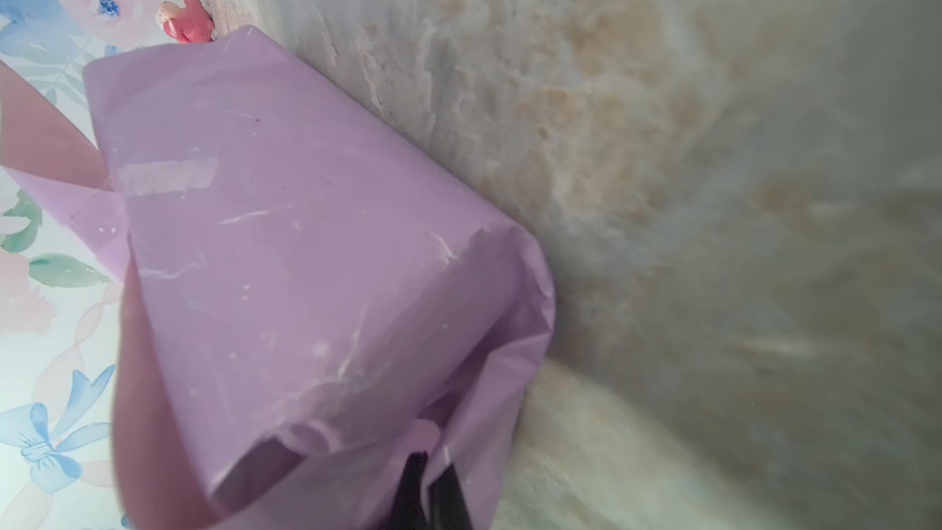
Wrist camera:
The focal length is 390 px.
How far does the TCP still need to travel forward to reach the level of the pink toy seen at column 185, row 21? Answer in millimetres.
335
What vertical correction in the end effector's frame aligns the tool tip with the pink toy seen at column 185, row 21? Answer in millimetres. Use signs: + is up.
103
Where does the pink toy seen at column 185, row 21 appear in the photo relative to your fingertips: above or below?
above
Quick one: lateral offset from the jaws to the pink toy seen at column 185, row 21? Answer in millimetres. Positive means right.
-210
